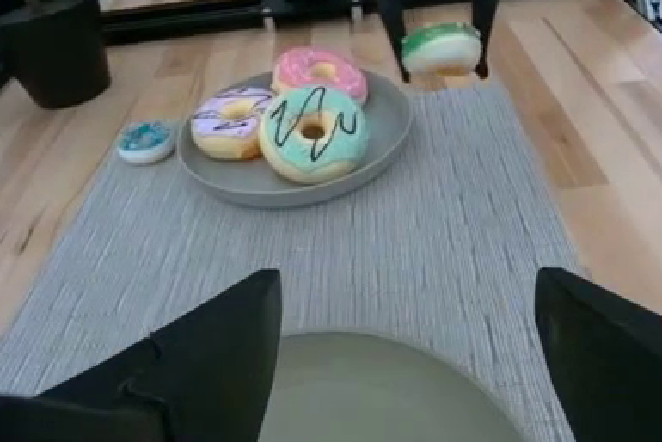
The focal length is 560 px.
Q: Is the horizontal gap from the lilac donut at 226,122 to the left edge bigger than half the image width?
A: no
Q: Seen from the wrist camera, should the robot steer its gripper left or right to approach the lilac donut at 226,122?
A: left
